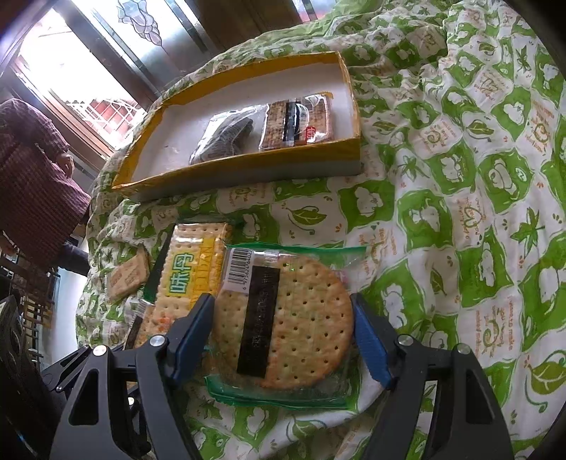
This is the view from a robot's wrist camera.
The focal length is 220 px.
- Which is nearer in depth, the spot at [433, 110] or the spot at [441, 303]?
- the spot at [441, 303]
- Which is nearer in depth, the spot at [120, 316] or the spot at [228, 281]?
- the spot at [228, 281]
- Which is nearer in depth, the spot at [247, 300] or the spot at [251, 174]?
- the spot at [247, 300]
- how far away is the spot at [242, 347] from the camera in this shot
Round it. Write numbers in words.
- ten centimetres
